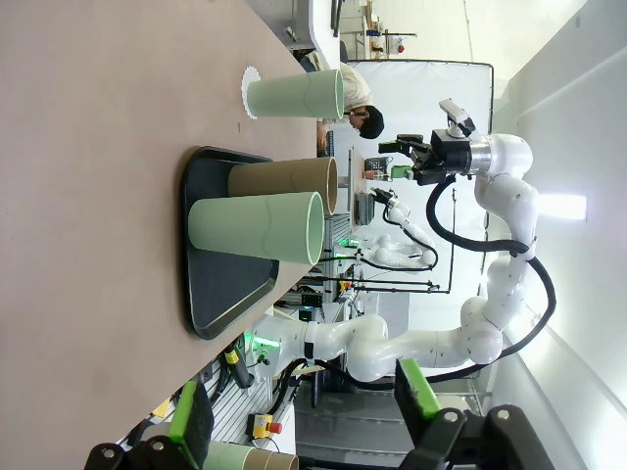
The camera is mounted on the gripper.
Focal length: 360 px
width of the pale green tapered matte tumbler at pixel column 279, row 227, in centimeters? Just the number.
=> 6.8
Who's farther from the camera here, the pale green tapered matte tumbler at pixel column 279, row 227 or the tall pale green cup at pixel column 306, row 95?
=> tall pale green cup
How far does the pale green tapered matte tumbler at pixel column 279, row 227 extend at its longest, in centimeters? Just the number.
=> 16.5
